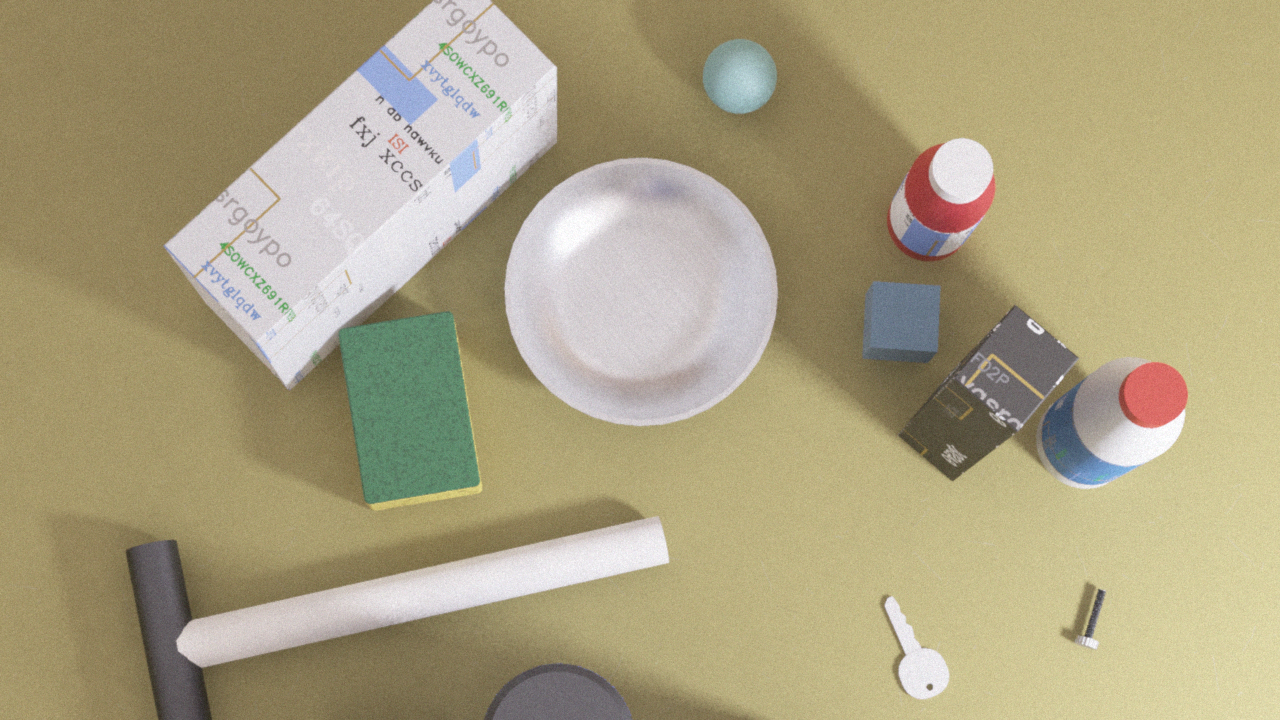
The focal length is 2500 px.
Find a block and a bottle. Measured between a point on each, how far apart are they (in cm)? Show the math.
Block: at (901, 322), depth: about 130.8 cm
Bottle: at (1112, 422), depth: about 120.0 cm
Difference across the image: about 10.3 cm
Depth difference = 130.8 - 120.0 = 10.8 cm
Distance = sqrt(difference across the image^2 + depth difference^2) = sqrt(10.3^2 + 10.8^2) = 14.9 cm
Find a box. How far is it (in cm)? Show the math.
Pixel: (372, 183)
Edge pixels: (223, 320), (527, 38)
Span in pixels = sqrt((527 - 223)^2 + (320 - 38)^2) = 415 px
True span: about 20.0 cm
Depth = focal length * true span / span in pixels = 2500 * 20.0 / 415 = 120.5 cm
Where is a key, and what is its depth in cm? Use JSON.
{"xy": [916, 659], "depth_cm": 131.1}
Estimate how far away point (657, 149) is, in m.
1.356
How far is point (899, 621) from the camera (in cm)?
131.5
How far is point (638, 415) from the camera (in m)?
1.306
